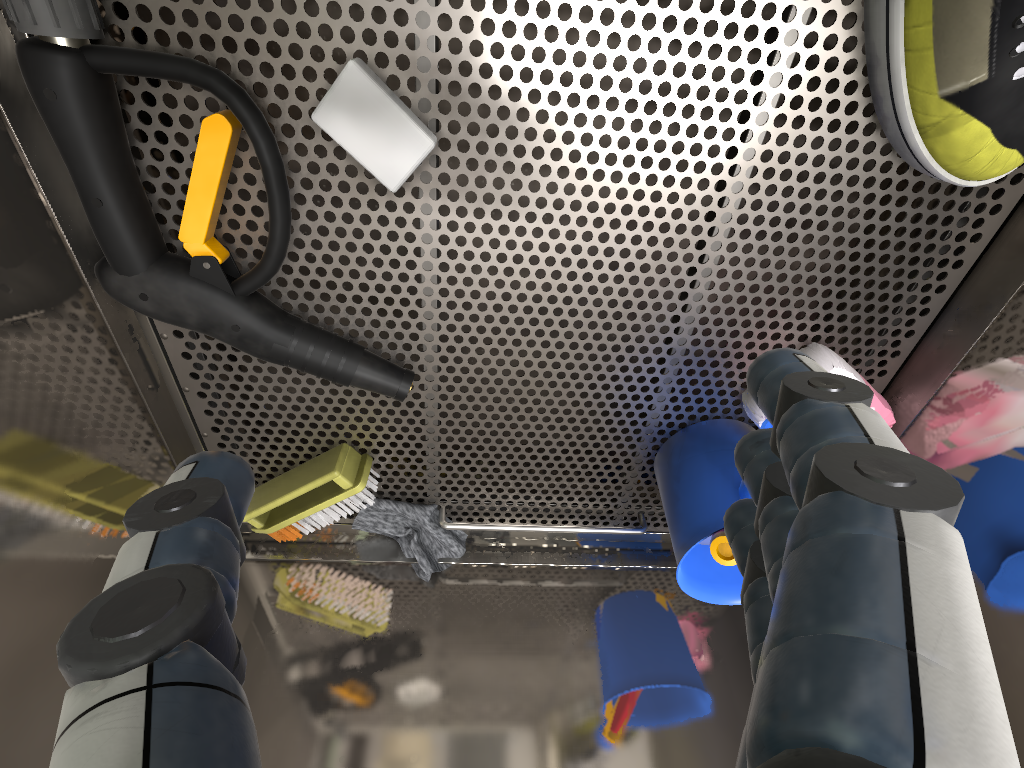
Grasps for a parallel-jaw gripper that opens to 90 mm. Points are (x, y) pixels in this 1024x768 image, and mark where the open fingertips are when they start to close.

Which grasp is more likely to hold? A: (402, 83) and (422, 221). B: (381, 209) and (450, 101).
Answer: B

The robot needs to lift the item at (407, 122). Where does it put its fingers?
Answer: [[348, 164], [411, 83]]

